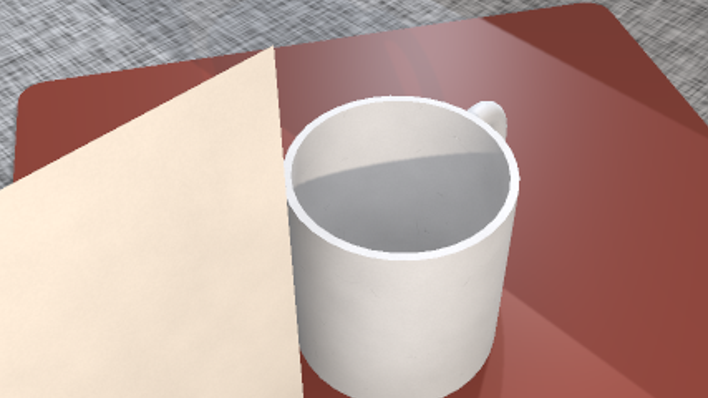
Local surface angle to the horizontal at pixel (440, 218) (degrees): 90°
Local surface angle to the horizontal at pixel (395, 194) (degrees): 90°
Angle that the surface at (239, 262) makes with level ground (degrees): 90°
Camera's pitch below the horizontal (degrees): 46°
